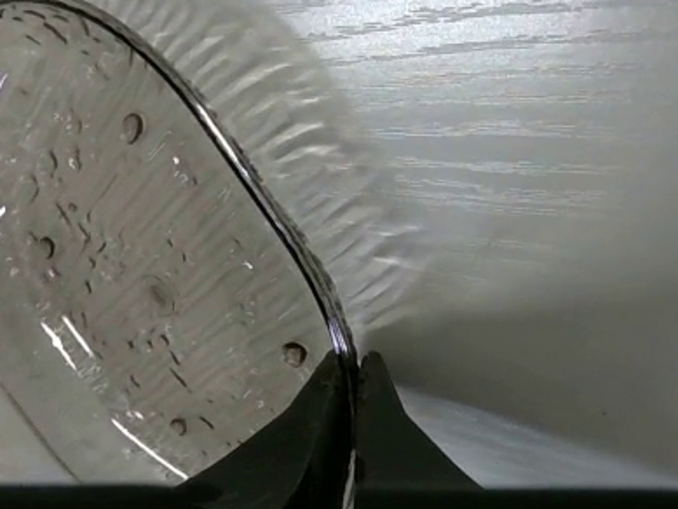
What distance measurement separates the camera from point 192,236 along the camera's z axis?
15.5 cm

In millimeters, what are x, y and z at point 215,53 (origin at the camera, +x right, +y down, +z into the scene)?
(-24, -40, 139)

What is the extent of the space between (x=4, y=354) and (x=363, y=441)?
16.7 cm

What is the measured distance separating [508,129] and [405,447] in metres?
0.053

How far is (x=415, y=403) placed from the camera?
145mm

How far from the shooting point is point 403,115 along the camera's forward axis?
4.73 inches

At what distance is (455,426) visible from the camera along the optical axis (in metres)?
0.141

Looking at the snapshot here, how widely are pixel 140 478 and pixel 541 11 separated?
168 millimetres

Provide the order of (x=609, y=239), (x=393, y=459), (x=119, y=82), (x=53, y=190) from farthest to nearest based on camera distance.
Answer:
1. (x=53, y=190)
2. (x=119, y=82)
3. (x=609, y=239)
4. (x=393, y=459)

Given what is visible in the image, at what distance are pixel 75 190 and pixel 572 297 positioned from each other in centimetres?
11.9

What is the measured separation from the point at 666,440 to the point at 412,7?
85 mm

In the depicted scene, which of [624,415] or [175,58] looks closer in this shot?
[624,415]

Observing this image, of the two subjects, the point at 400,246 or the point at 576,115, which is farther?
the point at 400,246

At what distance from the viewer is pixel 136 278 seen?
169mm

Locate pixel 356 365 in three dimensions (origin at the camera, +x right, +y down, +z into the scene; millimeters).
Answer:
(4, 23, 139)

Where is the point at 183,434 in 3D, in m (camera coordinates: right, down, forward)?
(-0.041, 0.048, 0.182)

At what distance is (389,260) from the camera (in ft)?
0.441

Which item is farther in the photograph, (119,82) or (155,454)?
(155,454)

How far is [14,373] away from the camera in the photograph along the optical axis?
8.64 inches

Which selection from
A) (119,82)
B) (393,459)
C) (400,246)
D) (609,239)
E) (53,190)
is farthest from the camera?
(53,190)

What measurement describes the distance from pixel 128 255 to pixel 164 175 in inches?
1.01

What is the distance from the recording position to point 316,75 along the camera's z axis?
128 mm

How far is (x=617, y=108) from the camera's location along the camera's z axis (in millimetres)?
99
